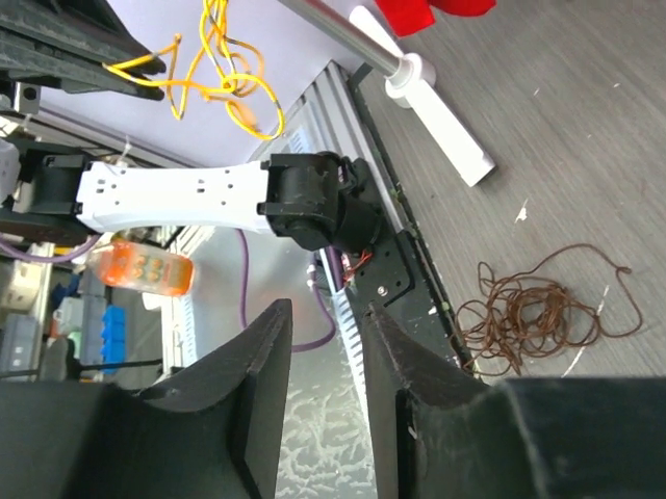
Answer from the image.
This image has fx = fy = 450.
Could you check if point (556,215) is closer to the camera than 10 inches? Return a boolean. False
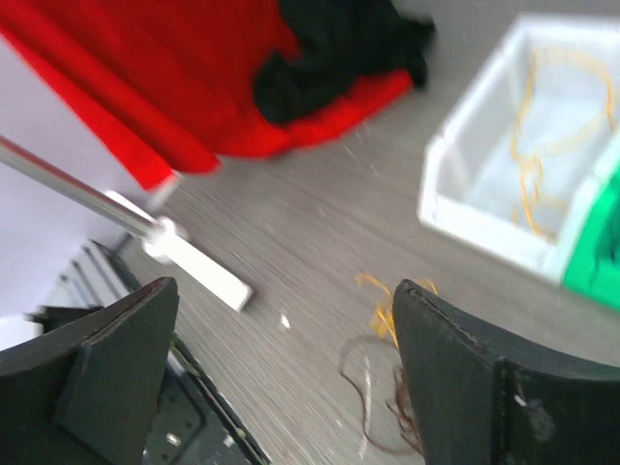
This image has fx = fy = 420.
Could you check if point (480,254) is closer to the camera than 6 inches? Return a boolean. False
